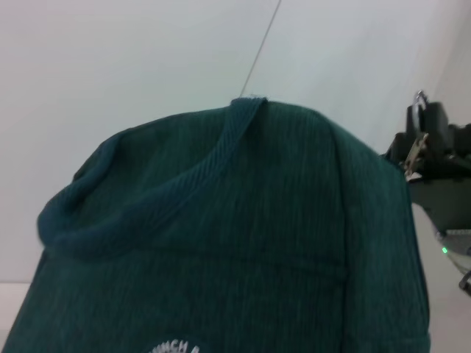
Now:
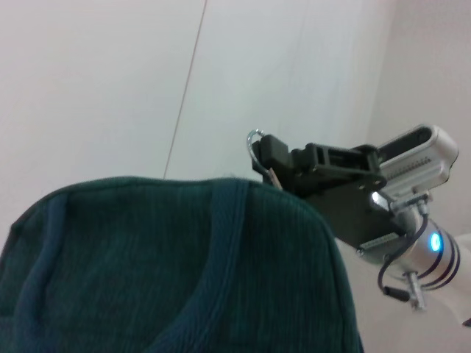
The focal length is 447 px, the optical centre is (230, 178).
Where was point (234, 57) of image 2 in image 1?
[300, 45]
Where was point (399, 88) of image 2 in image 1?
[453, 102]
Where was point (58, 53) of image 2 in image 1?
[139, 15]
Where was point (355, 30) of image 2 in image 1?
[420, 36]
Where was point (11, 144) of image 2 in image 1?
[82, 98]
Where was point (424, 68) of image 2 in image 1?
out of view
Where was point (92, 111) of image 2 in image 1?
[159, 78]
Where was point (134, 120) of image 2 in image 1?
[195, 93]
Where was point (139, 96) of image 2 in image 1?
[204, 70]
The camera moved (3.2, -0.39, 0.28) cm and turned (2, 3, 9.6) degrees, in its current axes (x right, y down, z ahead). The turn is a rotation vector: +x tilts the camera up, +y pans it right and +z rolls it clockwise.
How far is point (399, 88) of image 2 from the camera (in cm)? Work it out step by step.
Match in image 1: (453, 102)
Lens distortion: small
Without the rotation = (453, 102) rotated by (-2, -3, -9.6) degrees = (409, 86)
Disparity in x = 409 − 399 = 10 px
Pixels from centre = 409 − 230 = 179 px
Depth = (focal length × move right − pixels from centre × move ahead) ÷ disparity = (447 × 3.2 − 179 × 0.28) ÷ 10 = (1430.4 − 50.12) ÷ 10 = 1380.28 ÷ 10 = 138.0 cm
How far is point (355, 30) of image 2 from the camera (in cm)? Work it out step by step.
Match in image 1: (420, 36)
Lens distortion: small
Without the rotation = (420, 36) rotated by (-2, -3, -9.6) degrees = (367, 29)
Disparity in x = 367 − 355 = 12 px
Pixels from centre = 367 − 230 = 137 px
Depth = (focal length × move right − pixels from centre × move ahead) ÷ disparity = (447 × 3.2 − 137 × 0.28) ÷ 12 = (1430.4 − 38.36) ÷ 12 = 1392.04 ÷ 12 = 116.0 cm
